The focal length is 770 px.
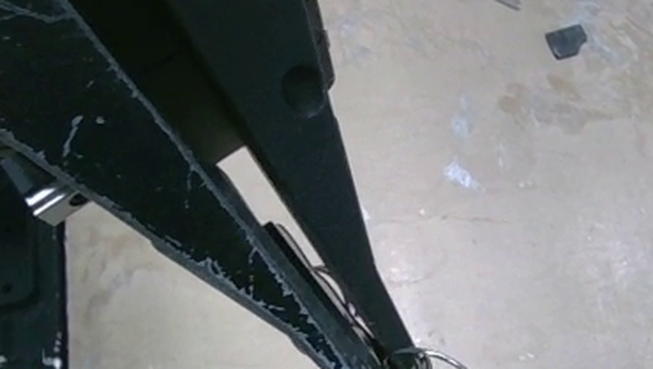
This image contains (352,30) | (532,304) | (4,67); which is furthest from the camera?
(352,30)

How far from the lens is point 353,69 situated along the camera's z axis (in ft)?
1.754

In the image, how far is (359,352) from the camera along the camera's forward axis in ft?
0.515

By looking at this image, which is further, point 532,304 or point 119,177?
point 532,304

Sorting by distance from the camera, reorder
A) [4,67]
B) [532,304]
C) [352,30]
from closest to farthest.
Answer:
[4,67], [532,304], [352,30]

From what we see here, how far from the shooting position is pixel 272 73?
5.16 inches

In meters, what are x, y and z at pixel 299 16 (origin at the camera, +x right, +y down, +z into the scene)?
(-0.004, -0.026, 0.127)

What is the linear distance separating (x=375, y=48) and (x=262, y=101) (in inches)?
16.46

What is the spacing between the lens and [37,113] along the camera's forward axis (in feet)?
0.387

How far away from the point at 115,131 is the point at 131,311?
368mm

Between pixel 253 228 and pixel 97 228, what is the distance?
38.3 cm

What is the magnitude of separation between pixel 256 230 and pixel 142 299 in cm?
35.1

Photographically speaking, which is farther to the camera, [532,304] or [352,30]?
[352,30]

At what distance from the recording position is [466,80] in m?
0.518

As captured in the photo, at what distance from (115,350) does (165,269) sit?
0.056 metres

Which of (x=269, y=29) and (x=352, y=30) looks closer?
(x=269, y=29)

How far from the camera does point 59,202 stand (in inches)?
7.26

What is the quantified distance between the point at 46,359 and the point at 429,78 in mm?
295

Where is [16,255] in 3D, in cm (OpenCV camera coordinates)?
(-18.3, 4.4, 49.0)

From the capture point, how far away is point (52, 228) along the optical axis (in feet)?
1.654

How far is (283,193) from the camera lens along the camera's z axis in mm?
143

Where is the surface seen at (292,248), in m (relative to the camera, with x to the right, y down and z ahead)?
(-0.006, 0.013, 0.152)

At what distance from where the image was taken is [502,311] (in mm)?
437
